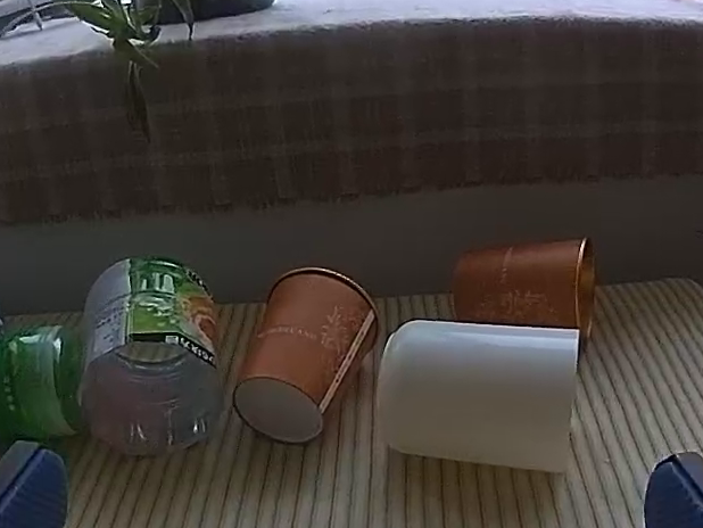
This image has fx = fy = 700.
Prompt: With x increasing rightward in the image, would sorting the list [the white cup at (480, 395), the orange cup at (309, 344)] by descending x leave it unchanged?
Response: Yes.

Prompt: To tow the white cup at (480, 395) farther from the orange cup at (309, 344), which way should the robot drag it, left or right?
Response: Right.

